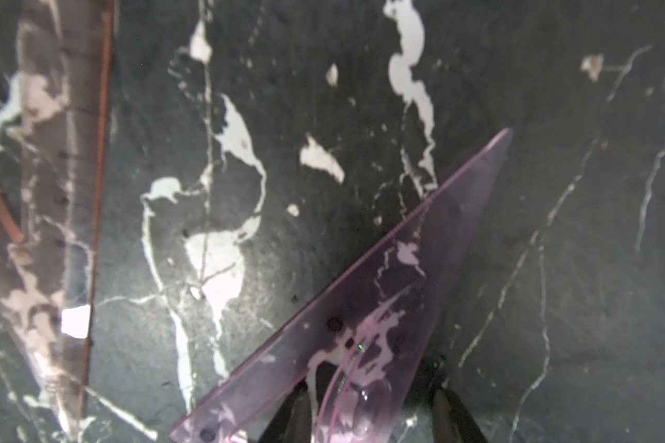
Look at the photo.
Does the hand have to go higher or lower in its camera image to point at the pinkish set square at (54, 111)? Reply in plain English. Going by the hand-eye camera, the hand must shift toward the pinkish set square at (54, 111) up.
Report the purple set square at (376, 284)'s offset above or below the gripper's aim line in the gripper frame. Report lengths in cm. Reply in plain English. The up/down offset of the purple set square at (376, 284) from the tool axis, in the gripper's own frame, is 3.4 cm up.
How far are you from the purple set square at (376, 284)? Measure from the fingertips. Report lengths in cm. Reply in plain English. Measured from the fingertips, the purple set square at (376, 284) is 3.5 cm away.
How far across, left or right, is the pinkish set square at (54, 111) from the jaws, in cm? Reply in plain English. The horizontal offset in the image from the tool tip to the pinkish set square at (54, 111) is 6.8 cm to the left.
